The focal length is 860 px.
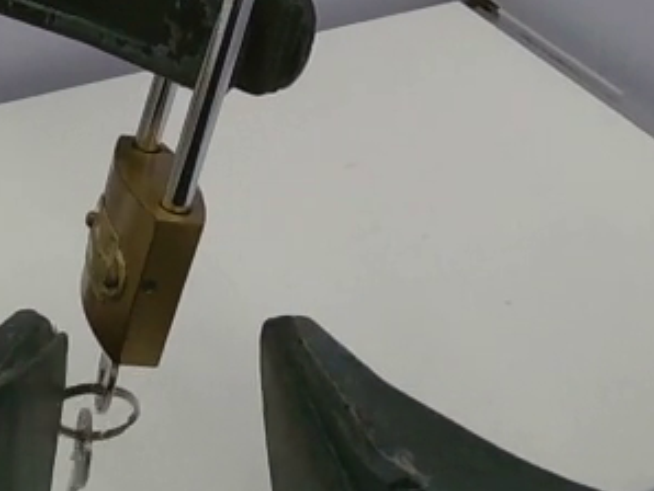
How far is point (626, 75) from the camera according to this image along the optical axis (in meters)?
0.802

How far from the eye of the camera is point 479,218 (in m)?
0.642

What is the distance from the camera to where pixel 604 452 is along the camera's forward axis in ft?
1.648

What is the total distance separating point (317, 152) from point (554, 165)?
0.181 meters

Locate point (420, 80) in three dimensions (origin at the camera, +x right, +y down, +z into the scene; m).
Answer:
(0.080, -0.146, 0.779)

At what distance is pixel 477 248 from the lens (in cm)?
61.7

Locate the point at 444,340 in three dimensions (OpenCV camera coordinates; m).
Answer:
(0.070, 0.058, 0.549)

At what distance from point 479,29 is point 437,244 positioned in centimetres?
32.5

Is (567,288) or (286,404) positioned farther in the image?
(567,288)

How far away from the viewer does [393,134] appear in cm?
71.1

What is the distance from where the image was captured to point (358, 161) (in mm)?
680

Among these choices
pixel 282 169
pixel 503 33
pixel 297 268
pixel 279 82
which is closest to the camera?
pixel 279 82

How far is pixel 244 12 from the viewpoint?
11.3cm

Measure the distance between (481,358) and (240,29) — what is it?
0.451 meters

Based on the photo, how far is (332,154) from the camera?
26.86 inches

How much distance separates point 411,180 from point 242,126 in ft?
0.468

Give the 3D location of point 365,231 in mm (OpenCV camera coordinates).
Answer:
(25, -10, 618)

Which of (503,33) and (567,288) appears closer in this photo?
(567,288)

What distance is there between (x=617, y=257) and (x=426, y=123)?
0.186m

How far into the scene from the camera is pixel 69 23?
0.430ft

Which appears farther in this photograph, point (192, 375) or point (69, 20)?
point (192, 375)

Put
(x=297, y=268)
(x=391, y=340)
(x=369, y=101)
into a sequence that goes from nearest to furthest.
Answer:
(x=391, y=340), (x=297, y=268), (x=369, y=101)
